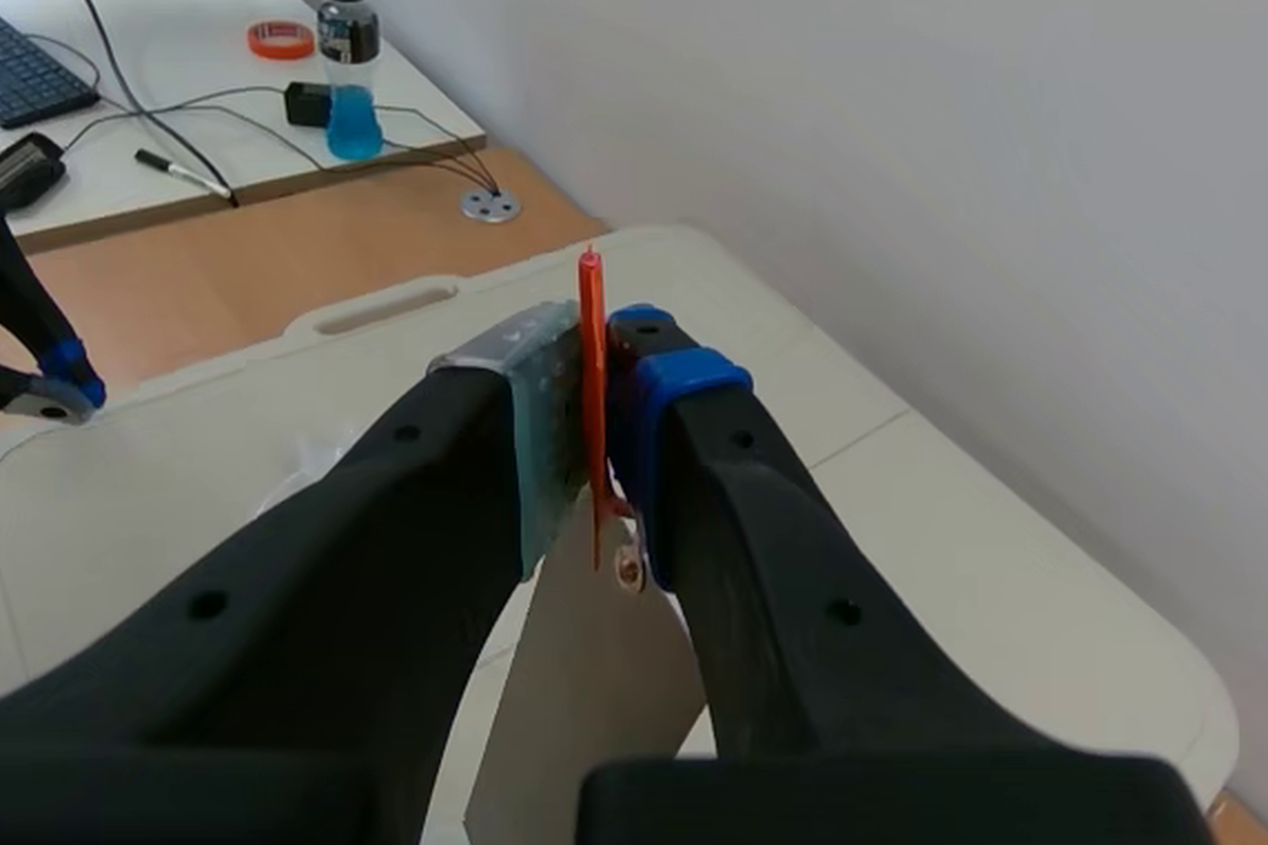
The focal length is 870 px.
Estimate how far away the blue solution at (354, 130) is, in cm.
109.0
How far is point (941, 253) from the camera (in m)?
0.745
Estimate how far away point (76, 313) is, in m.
0.842
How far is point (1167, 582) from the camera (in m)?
0.680
